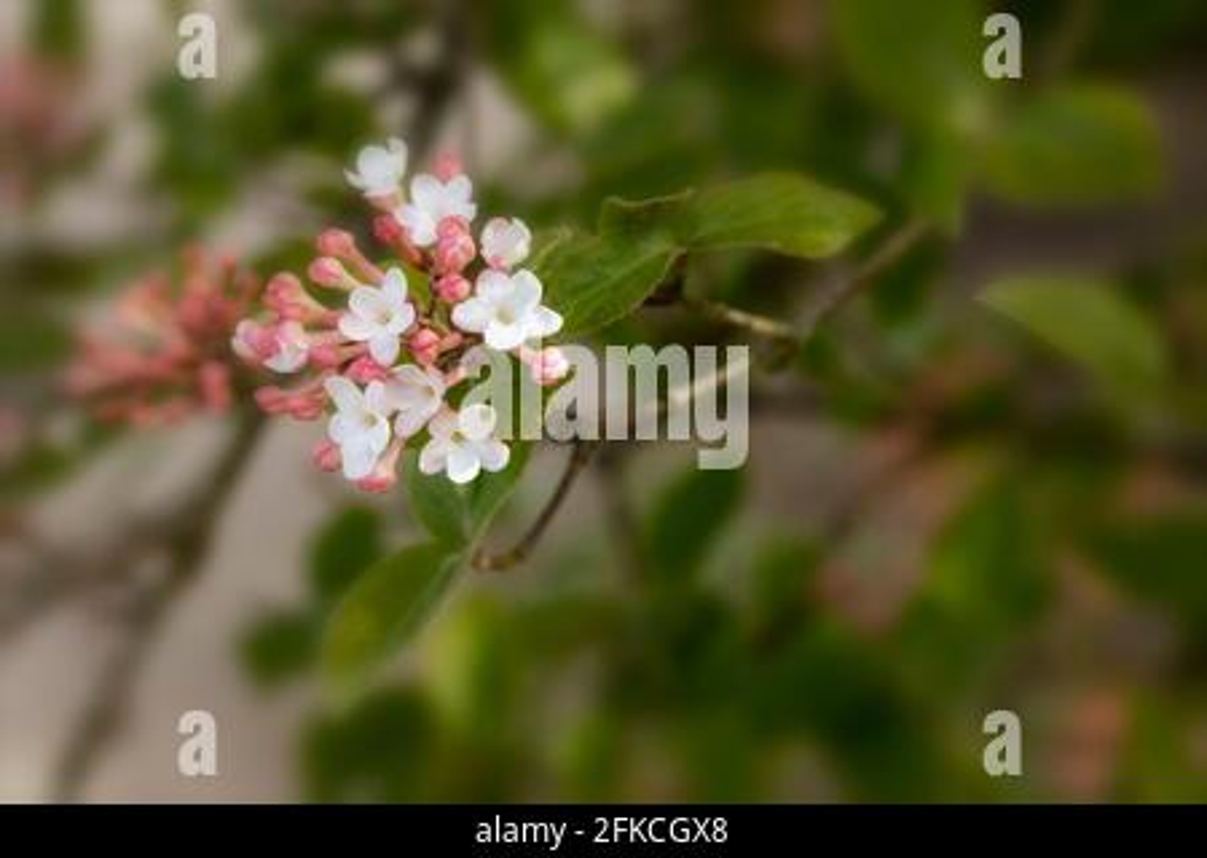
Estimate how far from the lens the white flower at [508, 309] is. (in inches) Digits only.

11.7

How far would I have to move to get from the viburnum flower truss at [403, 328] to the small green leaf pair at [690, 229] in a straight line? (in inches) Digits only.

1.8

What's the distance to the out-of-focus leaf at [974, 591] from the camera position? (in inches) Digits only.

19.0

